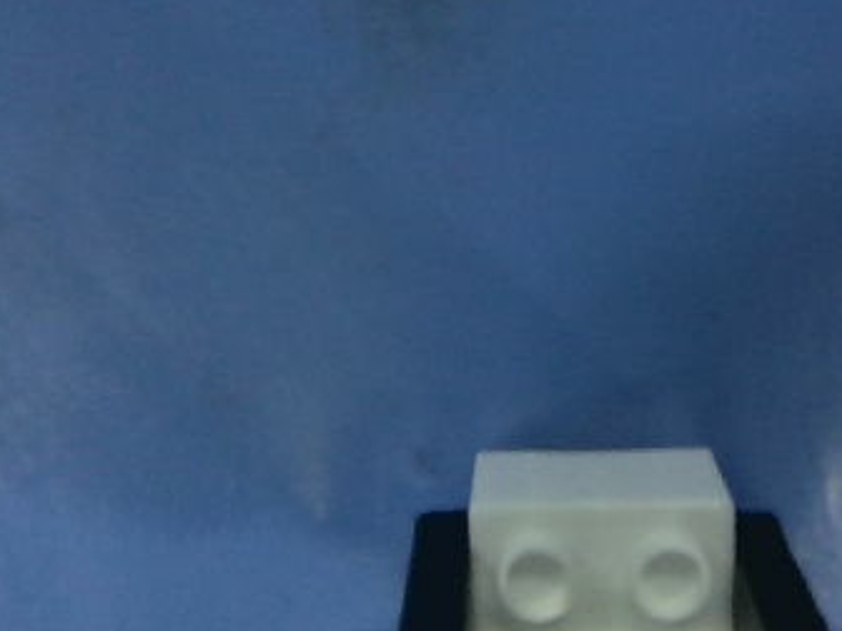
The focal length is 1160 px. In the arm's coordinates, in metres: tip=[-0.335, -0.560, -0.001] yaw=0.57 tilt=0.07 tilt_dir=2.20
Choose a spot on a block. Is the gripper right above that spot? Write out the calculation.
Block: pixel (602, 552)
Where the gripper would land: (607, 573)
Gap right in the picture ≈ -0.002 m
Gap up in the picture ≈ 0.010 m
Picture right, in the arm's axes = (cos(yaw), sin(yaw)) = (cos(0.57), sin(0.57)) = (0.842, 0.540)
Picture up, in the arm's axes = (-sin(yaw), cos(yaw)) = (-0.540, 0.842)
Move = gap right × picture right + gap up × picture up = -0.002 × (0.842, 0.540) + 0.010 × (-0.540, 0.842) = (-0.007, 0.007) m
New position = tip + move = (-0.335, -0.560) + (-0.007, 0.007) = (-0.342, -0.553) m
Distance to move = √((-0.007)² + 0.007²) = 0.010 m
Lined up (within 0.02 m)? 0.010 < 0.02, so yes
